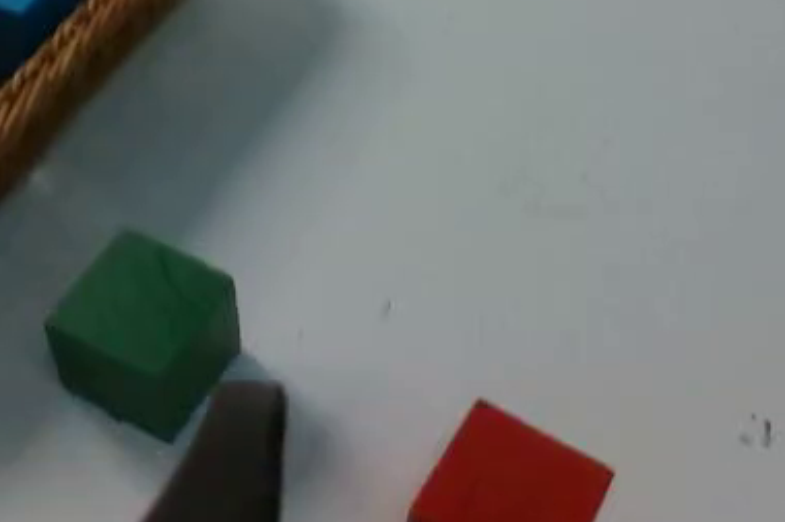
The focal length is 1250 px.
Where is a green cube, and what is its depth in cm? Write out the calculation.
Pixel: (145, 331)
Edge pixels: (94, 400), (200, 260)
Size in pixels = sqrt((200 - 94)^2 + (400 - 260)^2) = 176 px
True size: about 6.5 cm
Distance = focal length * true size / size in pixels = 1250 * 6.5 / 176 = 46.2 cm
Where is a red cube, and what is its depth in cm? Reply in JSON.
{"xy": [503, 512], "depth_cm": 38.8}
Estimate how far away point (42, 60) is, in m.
0.498
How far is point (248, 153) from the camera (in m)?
0.552
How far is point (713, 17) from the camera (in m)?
0.608
